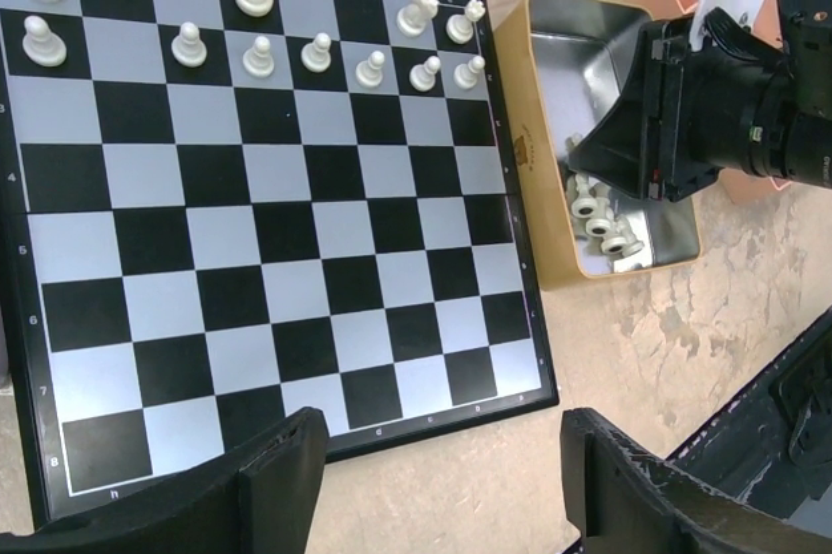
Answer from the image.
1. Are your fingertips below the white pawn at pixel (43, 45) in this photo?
Yes.
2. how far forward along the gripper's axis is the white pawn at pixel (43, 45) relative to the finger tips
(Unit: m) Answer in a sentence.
The fingertips would come level with the white pawn at pixel (43, 45) after a forward move of 0.189 m.
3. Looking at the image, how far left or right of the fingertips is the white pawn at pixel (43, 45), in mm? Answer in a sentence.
The lateral offset of the white pawn at pixel (43, 45) from the gripper fingertips is 194 mm left.
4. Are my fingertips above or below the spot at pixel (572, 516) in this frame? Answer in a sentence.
In the frame, the fingertips are above the spot at pixel (572, 516).
